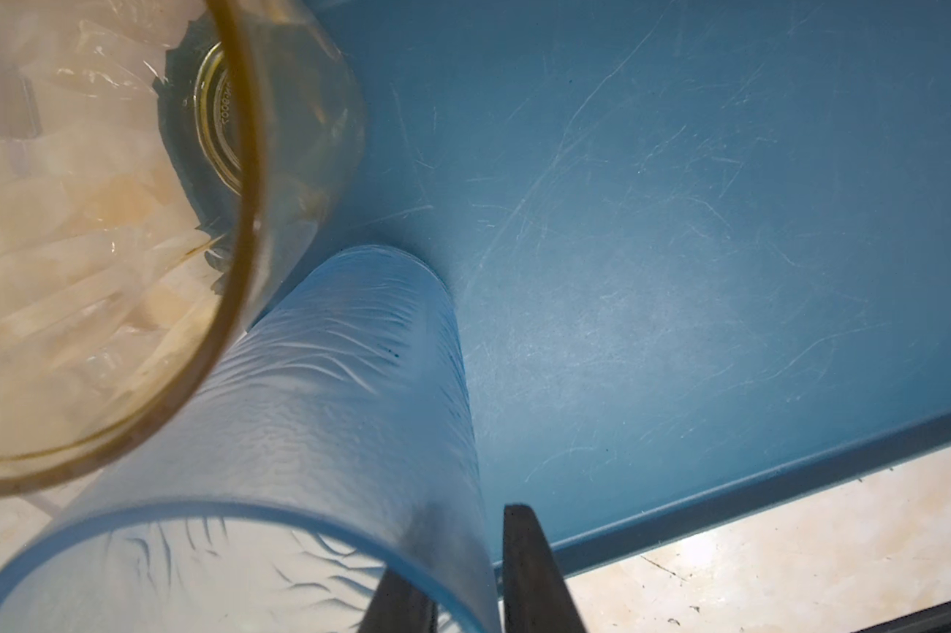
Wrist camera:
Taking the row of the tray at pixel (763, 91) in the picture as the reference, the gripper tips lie below it.
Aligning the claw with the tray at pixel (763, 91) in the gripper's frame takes 116mm to the right and 58mm up.
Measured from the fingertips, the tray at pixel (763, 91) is 187mm away.
